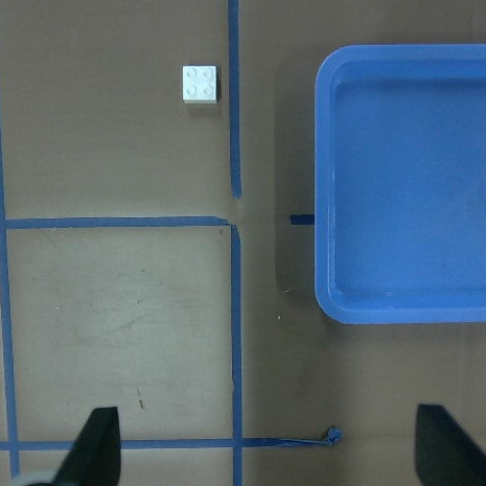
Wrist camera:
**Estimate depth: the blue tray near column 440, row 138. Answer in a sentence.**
That's 48.8 centimeters.

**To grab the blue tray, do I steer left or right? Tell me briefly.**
Right, judging by the image.

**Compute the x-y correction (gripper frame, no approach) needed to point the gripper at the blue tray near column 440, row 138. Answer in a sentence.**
You'd move 19.4 centimeters right and 11.9 centimeters up.

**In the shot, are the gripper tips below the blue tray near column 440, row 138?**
Yes.

